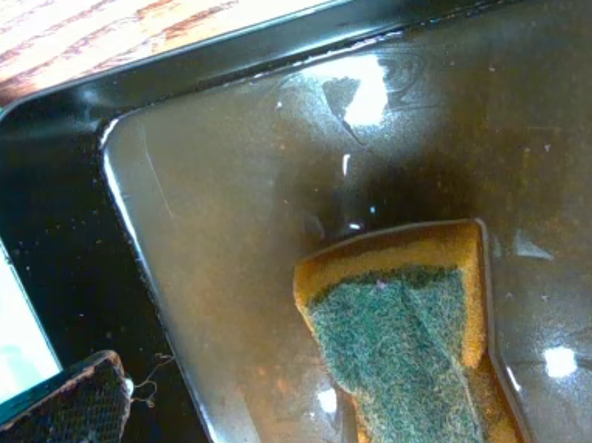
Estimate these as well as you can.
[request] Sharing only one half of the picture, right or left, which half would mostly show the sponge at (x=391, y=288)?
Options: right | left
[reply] right
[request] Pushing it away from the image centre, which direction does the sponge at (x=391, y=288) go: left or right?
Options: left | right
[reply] right
